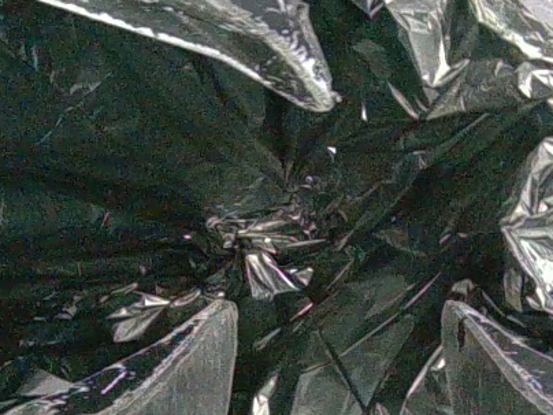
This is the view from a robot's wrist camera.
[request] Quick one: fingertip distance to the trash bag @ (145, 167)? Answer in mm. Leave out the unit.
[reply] 131
